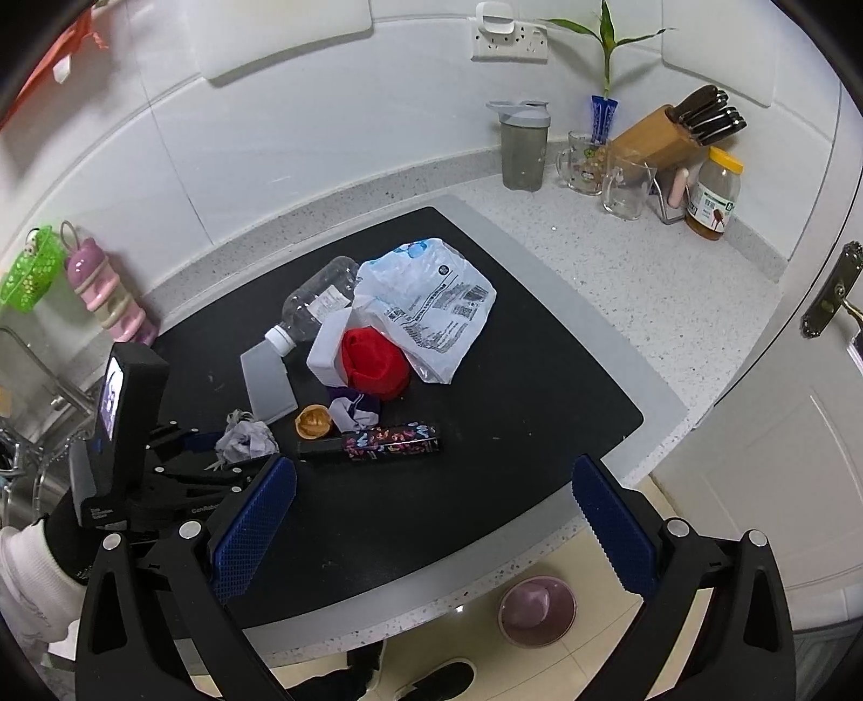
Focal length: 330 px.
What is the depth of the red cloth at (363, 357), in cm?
29.6
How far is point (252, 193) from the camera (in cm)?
39.6
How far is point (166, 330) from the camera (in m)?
0.41
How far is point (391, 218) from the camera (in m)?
0.49
